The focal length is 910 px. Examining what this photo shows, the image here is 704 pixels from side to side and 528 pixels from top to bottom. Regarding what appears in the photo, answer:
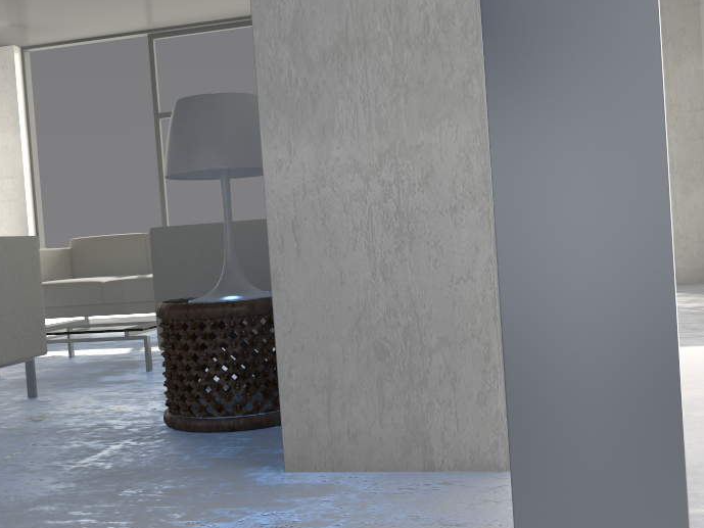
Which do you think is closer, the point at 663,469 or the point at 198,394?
the point at 663,469

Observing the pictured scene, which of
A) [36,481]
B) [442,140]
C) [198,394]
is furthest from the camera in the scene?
[198,394]

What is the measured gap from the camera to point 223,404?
245cm

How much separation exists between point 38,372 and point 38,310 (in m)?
0.93

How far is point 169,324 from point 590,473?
2.10 m

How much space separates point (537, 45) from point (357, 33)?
4.56 ft

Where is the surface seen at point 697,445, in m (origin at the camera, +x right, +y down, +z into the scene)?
(0.74, 0.39, 1.94)

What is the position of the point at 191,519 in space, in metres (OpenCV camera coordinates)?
(-0.29, 0.47, 1.66)

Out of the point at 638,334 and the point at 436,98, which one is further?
the point at 436,98

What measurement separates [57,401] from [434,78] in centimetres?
200

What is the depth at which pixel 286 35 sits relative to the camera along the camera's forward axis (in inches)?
75.5

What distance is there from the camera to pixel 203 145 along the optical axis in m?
2.48

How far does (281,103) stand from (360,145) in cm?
20

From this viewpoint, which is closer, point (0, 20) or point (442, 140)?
point (442, 140)

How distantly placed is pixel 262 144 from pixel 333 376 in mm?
518

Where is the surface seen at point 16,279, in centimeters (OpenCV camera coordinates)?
(-118, 5, 318)

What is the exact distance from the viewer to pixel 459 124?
184 cm

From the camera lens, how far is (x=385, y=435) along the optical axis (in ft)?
6.24

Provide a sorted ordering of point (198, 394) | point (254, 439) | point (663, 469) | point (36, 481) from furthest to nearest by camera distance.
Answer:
point (198, 394)
point (254, 439)
point (36, 481)
point (663, 469)

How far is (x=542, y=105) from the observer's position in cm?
54

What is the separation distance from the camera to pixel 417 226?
6.12ft

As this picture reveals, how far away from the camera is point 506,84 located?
0.54m

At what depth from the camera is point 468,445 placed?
6.10 feet
